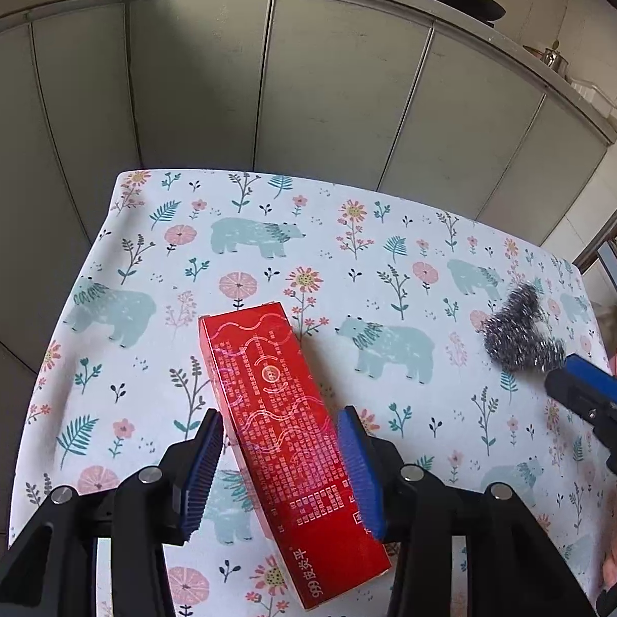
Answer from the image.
1. would the red box be more than 0.83in across
Answer in JSON.
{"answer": true}
2. Need the closer of the red box and the bench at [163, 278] to the camera. Answer in JSON.
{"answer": "red box"}
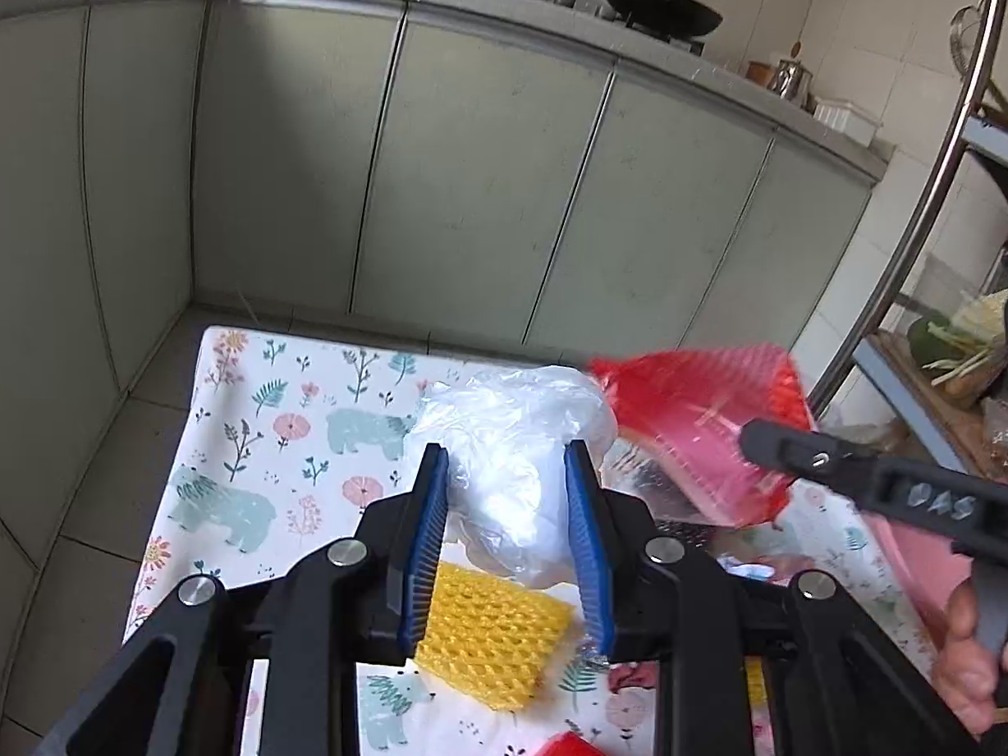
3. would the table stand grey-green cabinet doors be more than 7in across
Answer in JSON.
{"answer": true}
4. Need the closer of the flower-and-bear tablecloth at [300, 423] and the table stand grey-green cabinet doors to the camera. Answer in JSON.
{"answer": "flower-and-bear tablecloth"}
